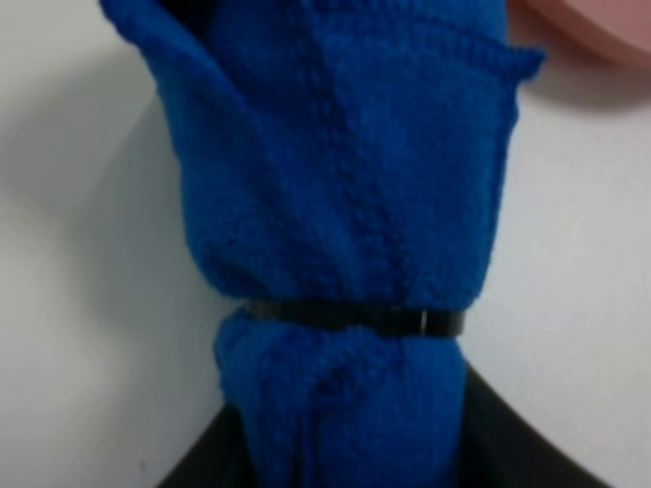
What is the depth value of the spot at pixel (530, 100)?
17.7cm.
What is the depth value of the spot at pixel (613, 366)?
16.3cm.
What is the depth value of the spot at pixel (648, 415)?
16.2cm.
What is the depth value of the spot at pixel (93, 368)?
14.4cm.
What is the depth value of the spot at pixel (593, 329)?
16.5cm.
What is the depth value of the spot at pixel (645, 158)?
17.8cm.
